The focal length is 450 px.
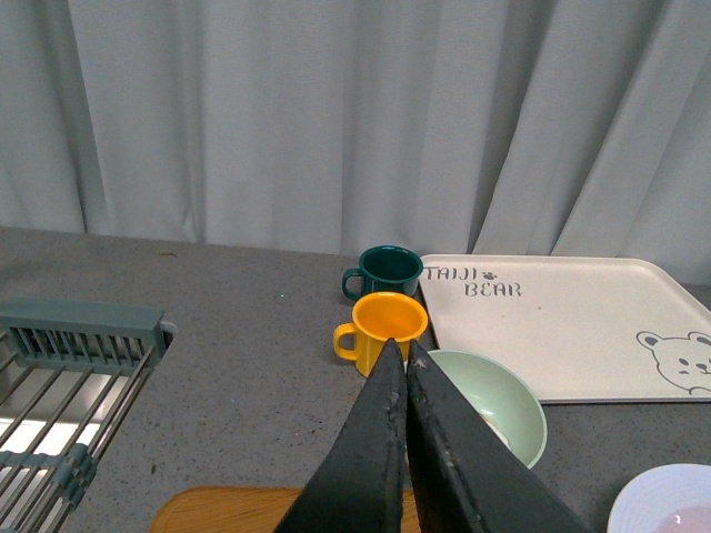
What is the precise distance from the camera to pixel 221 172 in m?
0.608

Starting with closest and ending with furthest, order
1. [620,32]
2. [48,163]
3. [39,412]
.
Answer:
[39,412]
[620,32]
[48,163]

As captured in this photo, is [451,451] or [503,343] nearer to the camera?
[451,451]

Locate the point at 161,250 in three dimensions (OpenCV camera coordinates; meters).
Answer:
(-0.288, -0.034, 0.659)

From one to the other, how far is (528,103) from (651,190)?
0.231 m

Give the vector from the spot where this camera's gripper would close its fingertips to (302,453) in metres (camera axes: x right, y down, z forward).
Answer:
(-0.056, 0.139, 0.285)

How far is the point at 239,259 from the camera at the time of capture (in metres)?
0.650

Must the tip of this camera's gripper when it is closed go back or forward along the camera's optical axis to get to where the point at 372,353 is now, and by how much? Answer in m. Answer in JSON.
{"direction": "forward", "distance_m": 0.336}

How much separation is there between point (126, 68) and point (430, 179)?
15.84 inches

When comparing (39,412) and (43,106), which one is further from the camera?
(43,106)

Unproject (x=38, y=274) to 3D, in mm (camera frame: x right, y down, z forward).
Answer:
(-426, 2, 591)

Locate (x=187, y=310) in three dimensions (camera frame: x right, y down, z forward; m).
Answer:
(-0.207, 0.046, 0.546)

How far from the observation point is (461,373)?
42.6cm

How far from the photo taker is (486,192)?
2.028 ft

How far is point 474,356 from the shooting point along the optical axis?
422 millimetres

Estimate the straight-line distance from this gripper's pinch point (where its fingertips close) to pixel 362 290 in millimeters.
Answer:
431

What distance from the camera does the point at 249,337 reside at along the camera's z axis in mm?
512

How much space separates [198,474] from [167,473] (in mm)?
26

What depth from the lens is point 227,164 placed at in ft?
1.971

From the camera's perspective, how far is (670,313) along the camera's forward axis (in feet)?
1.950

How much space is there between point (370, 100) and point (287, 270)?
0.836ft

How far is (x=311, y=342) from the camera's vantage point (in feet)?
1.668

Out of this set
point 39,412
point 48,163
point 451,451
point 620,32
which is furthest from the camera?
point 48,163

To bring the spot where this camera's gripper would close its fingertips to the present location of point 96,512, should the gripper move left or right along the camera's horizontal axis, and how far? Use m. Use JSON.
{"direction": "left", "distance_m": 0.209}

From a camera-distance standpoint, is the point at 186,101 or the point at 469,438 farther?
the point at 186,101

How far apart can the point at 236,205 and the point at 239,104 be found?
0.472ft

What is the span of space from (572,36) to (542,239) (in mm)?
274
